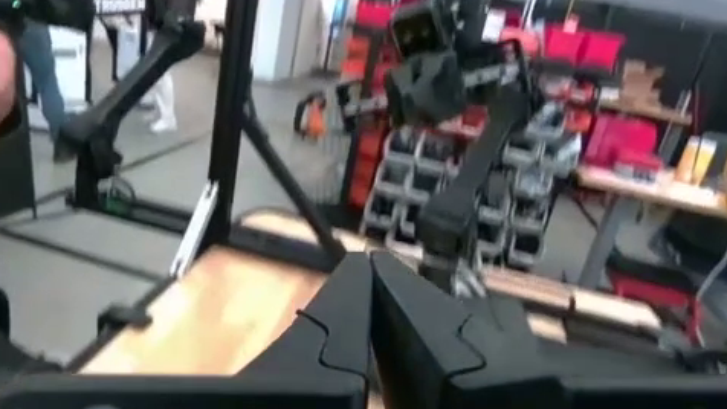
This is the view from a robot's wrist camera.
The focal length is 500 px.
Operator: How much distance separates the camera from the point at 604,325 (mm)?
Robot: 785
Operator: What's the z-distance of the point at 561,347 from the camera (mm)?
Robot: 705
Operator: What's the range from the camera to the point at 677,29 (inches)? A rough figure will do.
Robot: 147
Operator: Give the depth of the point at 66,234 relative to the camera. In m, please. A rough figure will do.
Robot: 2.07
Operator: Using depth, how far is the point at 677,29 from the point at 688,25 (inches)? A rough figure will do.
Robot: 3
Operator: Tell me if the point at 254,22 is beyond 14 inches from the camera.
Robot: Yes.
